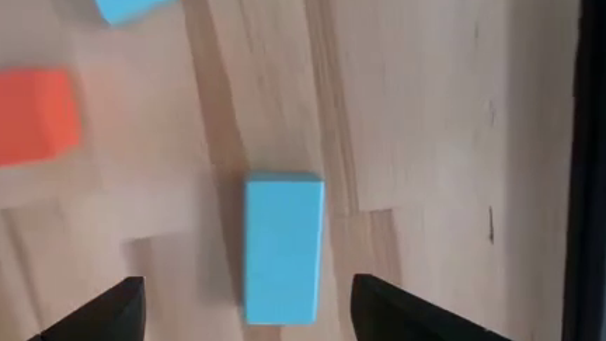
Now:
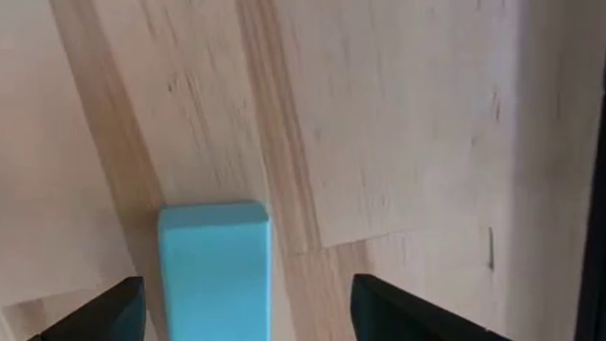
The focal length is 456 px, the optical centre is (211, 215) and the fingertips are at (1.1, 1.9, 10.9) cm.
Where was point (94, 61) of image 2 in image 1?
[210, 65]
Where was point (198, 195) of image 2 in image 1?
[272, 163]
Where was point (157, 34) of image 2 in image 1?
[253, 48]
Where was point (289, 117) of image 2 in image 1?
[340, 110]
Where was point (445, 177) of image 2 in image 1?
[454, 163]
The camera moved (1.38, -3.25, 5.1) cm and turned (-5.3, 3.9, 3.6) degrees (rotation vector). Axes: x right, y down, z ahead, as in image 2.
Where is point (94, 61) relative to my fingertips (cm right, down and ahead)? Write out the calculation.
In image 1: (210, 65)
Lens distortion: small
With the camera's turn undone = (210, 65) rotated by (5.3, -3.9, -3.6) degrees = (167, 17)
Parallax in x = 167 − 94 = 73 px
Pixels from centre = 167 − 211 = -44 px
Depth = (focal length × move right − pixels from centre × move ahead) / parallax = (456 × 1.38 − (-44) × 5.1) / 73 = (629.28 − (-224.4)) / 73 = 853.68 / 73 = 11.7 cm
Right of the camera = (x − centre x) × depth / focal length = (94 − 211) × 11.7 / 456 = -3.0 cm
Down from the camera = (y − centre y) × depth / focal length = (61 − 215) × 11.7 / 456 = -4.0 cm
From the fingertips = (right, down, depth) − fingertips = (-3.0, -4.0, 11.7) − (1.1, 1.9, 10.9) = (-4.1, -5.9, 0.8) cm
Between the fingers? no
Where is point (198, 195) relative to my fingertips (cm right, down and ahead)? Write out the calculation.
In image 1: (272, 163)
Lens distortion: small
With the camera's turn undone = (272, 163) rotated by (5.3, -3.9, -3.6) degrees = (237, 117)
Parallax in y = 117 − 195 = -78 px
Pixels from centre = 117 − 215 = -98 px
Depth = (focal length × move down − pixels from centre × move ahead) / parallax = (456 × (-3.25) − (-98) × 5.1) / (-78) = (-1482 − (-499.8)) / (-78) = -982.2 / (-78) = 12.6 cm
Right of the camera = (x − centre x) × depth / focal length = (198 − 211) × 12.6 / 456 = -0.4 cm
Down from the camera = (y − centre y) × depth / focal length = (195 − 215) × 12.6 / 456 = -0.6 cm
From the fingertips = (right, down, depth) − fingertips = (-0.4, -0.6, 12.6) − (1.1, 1.9, 10.9) = (-1.5, -2.5, 1.7) cm
Between the fingers? no
